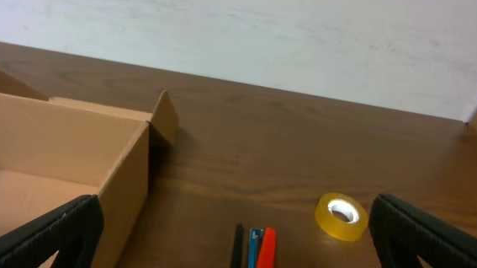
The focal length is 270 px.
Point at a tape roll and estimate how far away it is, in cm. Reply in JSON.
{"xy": [336, 201], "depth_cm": 32.7}
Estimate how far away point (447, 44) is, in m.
0.56
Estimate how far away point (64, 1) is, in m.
0.57
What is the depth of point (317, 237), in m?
0.30
